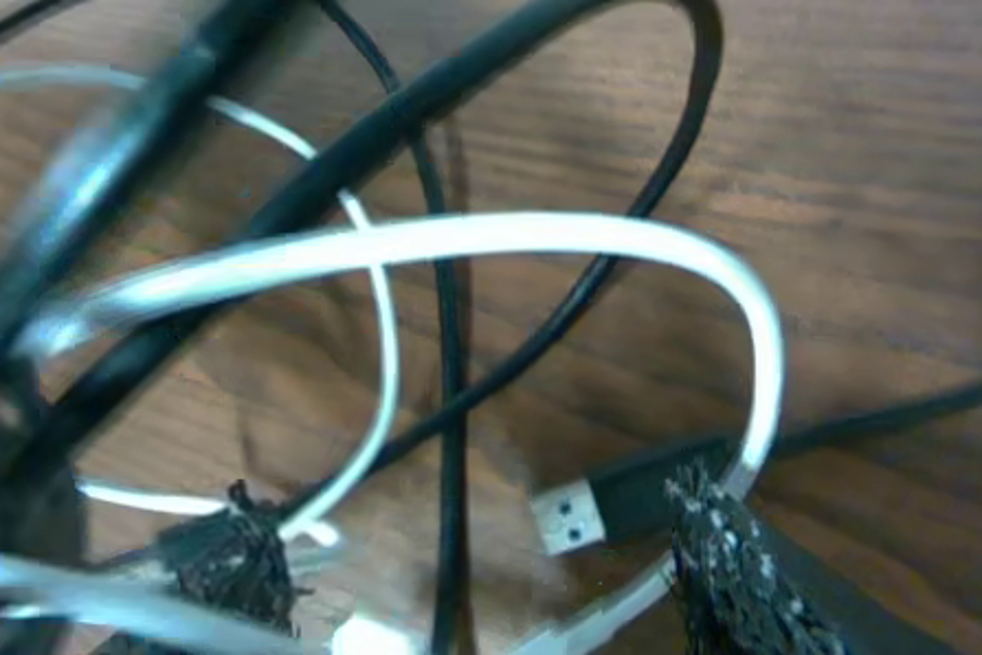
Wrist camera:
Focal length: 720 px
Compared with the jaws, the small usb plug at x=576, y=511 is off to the right.
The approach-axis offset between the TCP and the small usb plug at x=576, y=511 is 46 millimeters.
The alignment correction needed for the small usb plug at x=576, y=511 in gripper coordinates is 25 millimeters right and 29 millimeters down.
